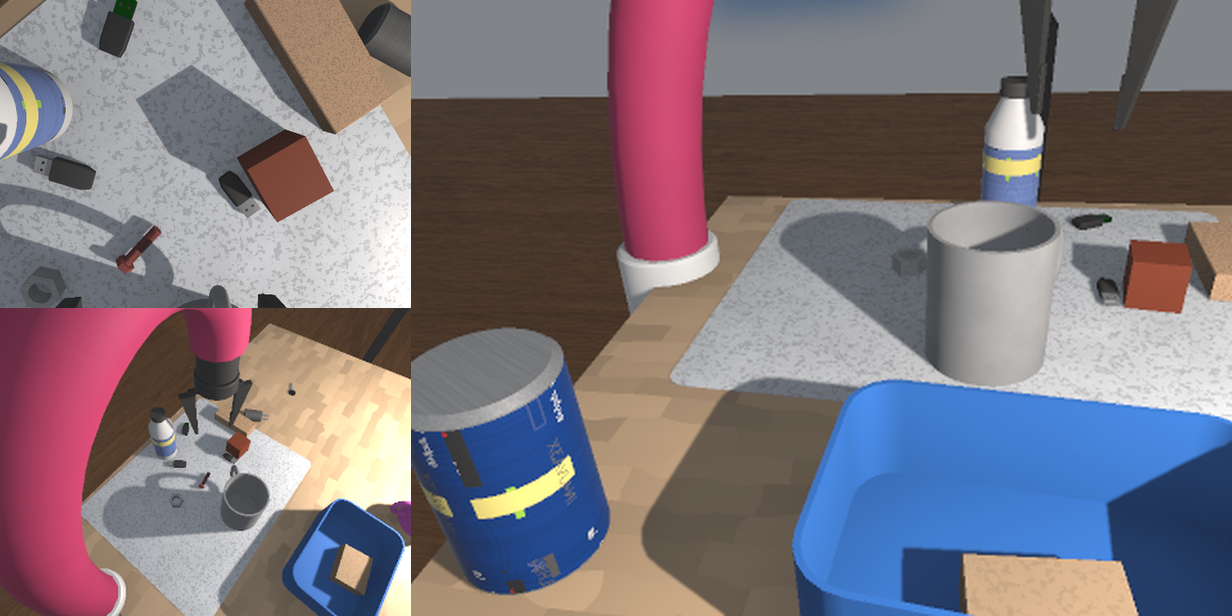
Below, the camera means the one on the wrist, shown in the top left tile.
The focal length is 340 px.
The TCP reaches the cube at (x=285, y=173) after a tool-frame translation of 67mm to the right, 26mm up and 90mm forward.
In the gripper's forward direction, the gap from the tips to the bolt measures 120mm.
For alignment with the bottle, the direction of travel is left.
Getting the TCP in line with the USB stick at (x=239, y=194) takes 45mm to the right and 4mm up.
